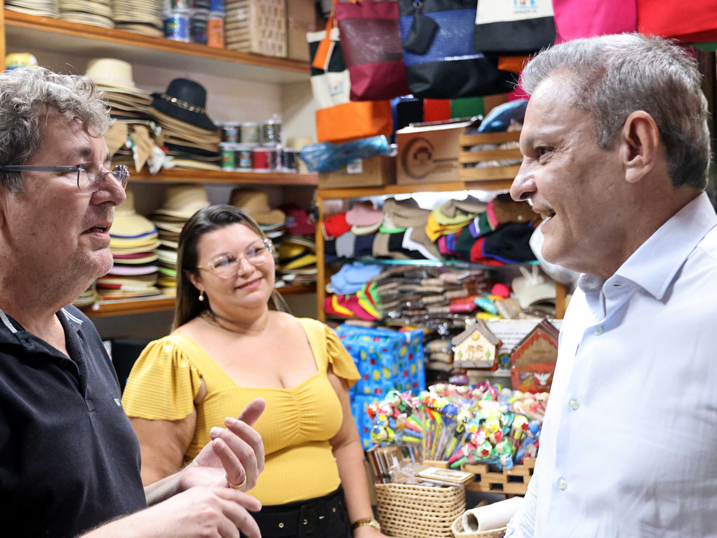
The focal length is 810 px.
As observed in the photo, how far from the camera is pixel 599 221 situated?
119 centimetres

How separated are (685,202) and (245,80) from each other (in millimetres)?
3889

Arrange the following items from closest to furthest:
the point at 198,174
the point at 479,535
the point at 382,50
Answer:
the point at 479,535 → the point at 382,50 → the point at 198,174

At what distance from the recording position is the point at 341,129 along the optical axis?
360 cm

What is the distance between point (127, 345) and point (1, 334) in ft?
8.87

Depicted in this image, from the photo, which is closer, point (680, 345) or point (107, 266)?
point (680, 345)

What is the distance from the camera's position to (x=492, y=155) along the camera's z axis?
11.4ft

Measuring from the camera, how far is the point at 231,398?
89.1 inches

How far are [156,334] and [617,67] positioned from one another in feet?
11.6

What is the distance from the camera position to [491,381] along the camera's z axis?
3491mm

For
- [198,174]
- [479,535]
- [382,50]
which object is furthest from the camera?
[198,174]

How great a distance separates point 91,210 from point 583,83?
770 millimetres

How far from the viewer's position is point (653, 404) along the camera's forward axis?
1072mm

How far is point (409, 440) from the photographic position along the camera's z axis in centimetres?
241

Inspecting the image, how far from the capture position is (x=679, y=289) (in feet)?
3.64

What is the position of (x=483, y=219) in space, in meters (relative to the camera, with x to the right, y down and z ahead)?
(0.56, -0.22, 3.58)

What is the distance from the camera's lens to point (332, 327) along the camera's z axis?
4.41 m

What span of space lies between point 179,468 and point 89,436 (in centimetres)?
112

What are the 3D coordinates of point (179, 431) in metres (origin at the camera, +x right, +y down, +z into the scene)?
(-0.50, 0.45, 2.24)

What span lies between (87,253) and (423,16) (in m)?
2.14

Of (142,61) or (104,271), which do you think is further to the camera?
(142,61)

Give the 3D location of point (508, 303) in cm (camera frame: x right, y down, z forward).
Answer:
(67, 15, 361)
